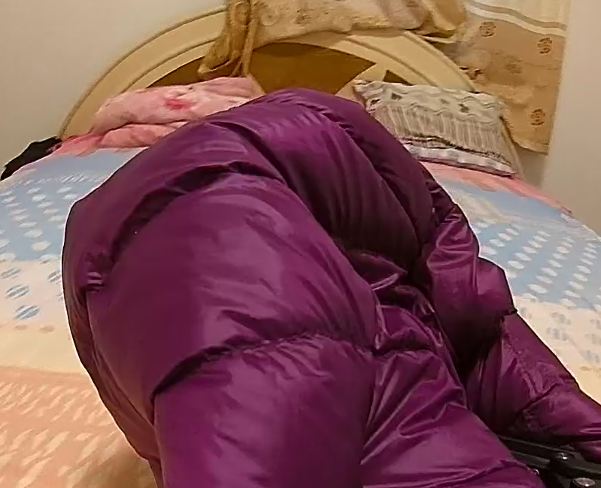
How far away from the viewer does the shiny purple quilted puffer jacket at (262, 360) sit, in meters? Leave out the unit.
0.083
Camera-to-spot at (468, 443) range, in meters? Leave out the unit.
0.120
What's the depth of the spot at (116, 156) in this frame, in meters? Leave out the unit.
1.140
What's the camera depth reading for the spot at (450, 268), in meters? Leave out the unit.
0.187
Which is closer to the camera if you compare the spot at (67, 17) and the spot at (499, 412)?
spot at (499, 412)
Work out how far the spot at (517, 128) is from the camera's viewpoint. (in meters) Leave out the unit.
1.774
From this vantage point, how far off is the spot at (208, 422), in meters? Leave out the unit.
0.076
